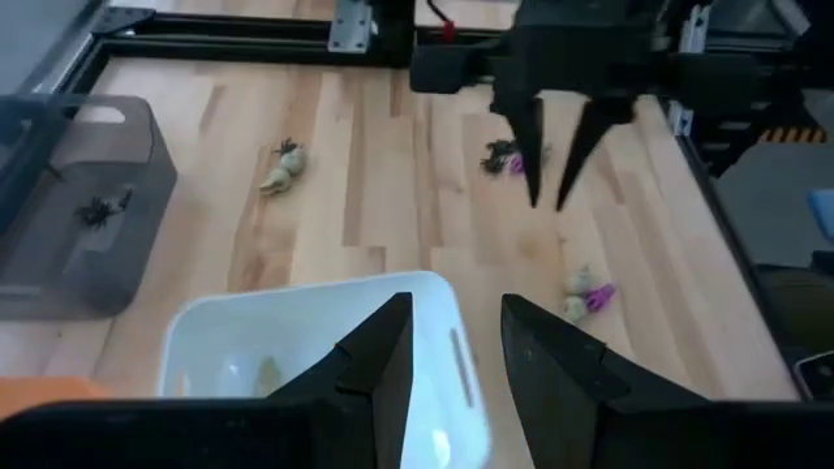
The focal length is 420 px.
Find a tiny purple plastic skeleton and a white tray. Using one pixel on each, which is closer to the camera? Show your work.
Tiny purple plastic skeleton: pixel (597, 297), depth ≈ 39.1 cm
White tray: pixel (230, 330), depth ≈ 31.6 cm
Compare the depths: 31.6 < 39.1
Answer: white tray
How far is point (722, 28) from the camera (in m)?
0.645
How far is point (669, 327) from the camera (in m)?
0.387
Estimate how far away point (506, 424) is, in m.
0.333
